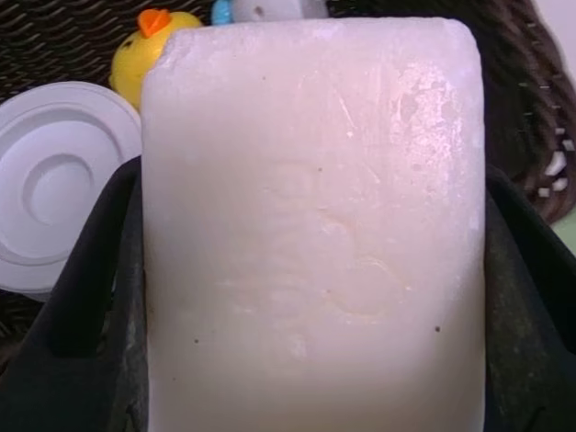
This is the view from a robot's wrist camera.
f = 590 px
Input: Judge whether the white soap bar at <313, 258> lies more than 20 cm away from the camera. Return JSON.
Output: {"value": false}
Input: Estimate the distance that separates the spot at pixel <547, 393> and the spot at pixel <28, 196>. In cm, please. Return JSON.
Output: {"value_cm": 25.8}
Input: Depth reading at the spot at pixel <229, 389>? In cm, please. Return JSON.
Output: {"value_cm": 9.6}
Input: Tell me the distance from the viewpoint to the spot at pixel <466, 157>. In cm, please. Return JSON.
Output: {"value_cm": 9.4}
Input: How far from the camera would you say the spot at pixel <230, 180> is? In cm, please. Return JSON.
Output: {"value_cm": 9.3}
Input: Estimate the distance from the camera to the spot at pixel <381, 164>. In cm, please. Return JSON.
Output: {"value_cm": 9.3}
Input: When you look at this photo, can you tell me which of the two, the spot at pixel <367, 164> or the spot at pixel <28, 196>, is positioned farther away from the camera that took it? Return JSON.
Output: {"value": "spot at pixel <28, 196>"}
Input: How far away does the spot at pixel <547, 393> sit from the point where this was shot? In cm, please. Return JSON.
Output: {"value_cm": 7.7}
